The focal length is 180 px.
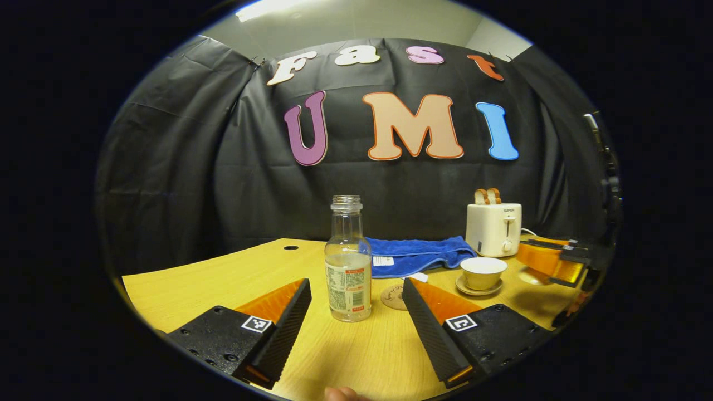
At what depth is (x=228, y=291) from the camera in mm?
256

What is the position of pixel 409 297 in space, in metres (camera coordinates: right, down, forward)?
(0.045, 0.088, 0.124)

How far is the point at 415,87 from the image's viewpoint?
1.703ft

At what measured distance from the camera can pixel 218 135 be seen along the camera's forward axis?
65.4cm

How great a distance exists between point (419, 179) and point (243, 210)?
0.755m

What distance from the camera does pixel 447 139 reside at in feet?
1.719

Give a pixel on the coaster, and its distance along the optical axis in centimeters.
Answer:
[394, 298], 26.6 centimeters

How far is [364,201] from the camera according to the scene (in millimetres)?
628

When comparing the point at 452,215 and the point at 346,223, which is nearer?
the point at 346,223

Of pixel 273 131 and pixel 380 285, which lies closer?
pixel 380 285

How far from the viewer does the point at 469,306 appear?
82 mm

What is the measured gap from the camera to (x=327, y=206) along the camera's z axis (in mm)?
693

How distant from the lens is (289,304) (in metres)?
0.098

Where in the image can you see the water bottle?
(347, 277)

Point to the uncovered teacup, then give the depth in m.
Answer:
(483, 272), 0.205 m

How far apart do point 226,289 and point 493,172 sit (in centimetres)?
89.6

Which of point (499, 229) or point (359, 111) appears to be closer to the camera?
point (499, 229)

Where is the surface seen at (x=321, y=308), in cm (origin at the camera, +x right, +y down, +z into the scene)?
(-5.7, 19.7, 24.4)

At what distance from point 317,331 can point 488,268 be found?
0.961 feet

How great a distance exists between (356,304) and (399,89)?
748mm
